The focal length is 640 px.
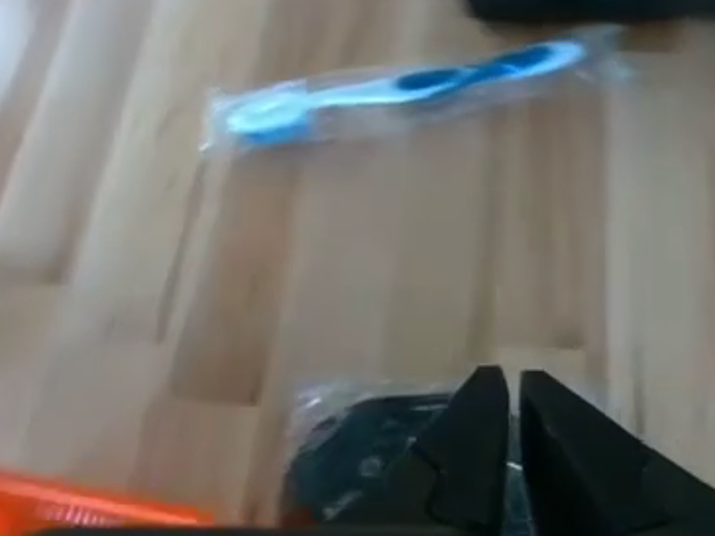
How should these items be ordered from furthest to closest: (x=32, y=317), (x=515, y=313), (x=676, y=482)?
(x=32, y=317)
(x=515, y=313)
(x=676, y=482)

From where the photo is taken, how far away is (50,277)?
282mm

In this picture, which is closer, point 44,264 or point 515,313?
point 515,313

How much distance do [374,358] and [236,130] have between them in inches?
4.52

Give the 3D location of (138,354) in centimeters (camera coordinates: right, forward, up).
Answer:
(-8.4, 26.2, -3.4)

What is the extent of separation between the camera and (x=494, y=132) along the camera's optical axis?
0.27 m

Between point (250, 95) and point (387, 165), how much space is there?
0.214ft

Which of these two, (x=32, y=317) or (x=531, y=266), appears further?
(x=32, y=317)

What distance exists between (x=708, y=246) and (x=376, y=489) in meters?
0.22

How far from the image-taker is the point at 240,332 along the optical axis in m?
0.26

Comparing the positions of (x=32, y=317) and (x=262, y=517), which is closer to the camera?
(x=262, y=517)

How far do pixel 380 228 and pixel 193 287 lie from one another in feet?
0.26

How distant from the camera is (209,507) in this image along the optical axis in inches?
9.21

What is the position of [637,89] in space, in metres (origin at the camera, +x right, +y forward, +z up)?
(0.121, 0.264, 0.078)

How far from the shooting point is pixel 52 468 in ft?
0.82

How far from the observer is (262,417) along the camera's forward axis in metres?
0.24

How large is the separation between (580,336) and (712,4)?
165mm

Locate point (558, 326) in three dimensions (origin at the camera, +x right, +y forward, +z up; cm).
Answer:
(7.7, 23.4, -2.2)

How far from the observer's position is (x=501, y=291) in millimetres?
243

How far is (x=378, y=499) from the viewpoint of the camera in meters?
0.06

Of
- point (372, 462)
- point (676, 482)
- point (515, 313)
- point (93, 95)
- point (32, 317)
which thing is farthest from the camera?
point (93, 95)

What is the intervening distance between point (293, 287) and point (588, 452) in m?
0.20

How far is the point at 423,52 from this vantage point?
0.29 meters
